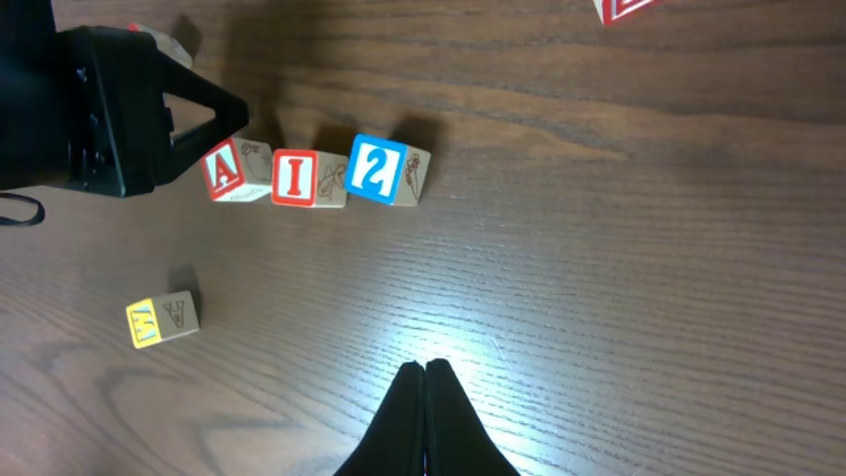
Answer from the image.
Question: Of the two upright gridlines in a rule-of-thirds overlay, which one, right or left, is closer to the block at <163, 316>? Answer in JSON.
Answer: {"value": "left"}

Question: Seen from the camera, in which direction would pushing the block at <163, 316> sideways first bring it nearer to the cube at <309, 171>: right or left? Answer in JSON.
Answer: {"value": "right"}

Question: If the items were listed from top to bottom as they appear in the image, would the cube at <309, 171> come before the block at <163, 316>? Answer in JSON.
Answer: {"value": "yes"}

